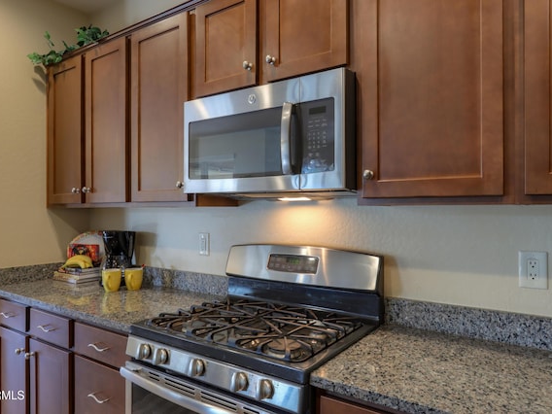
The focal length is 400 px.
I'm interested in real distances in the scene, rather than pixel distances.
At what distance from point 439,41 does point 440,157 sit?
343mm

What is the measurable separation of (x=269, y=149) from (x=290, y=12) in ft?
1.66

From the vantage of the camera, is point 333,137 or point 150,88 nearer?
point 333,137

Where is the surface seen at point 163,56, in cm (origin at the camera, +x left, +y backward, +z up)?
(53, -189, 71)

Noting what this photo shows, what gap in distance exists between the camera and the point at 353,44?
135 centimetres

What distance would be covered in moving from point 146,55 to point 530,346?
1.99 meters

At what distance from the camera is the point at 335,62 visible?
1364 millimetres

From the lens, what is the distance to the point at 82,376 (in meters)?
1.75

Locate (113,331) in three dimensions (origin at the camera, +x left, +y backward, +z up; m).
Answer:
(0.66, -1.62, -0.51)

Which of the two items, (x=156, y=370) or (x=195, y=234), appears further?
(x=195, y=234)

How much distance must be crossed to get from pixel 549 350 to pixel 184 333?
117 centimetres

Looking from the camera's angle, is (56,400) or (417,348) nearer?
(417,348)

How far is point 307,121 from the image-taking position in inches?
54.7

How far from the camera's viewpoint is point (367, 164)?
51.9 inches

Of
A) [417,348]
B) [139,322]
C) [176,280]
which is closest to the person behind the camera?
[417,348]

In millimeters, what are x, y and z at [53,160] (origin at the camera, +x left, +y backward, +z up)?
(1396, -2488, 290)

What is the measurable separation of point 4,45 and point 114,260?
1.43 meters

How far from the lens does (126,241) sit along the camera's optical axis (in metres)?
2.37

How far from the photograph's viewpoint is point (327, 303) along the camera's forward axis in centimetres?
164

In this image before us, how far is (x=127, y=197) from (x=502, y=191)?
1.68 m

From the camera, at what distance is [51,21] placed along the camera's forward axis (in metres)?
2.55

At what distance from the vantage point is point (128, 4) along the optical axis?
2.50 metres

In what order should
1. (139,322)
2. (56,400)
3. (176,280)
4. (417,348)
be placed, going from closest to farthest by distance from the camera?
1. (417,348)
2. (139,322)
3. (56,400)
4. (176,280)
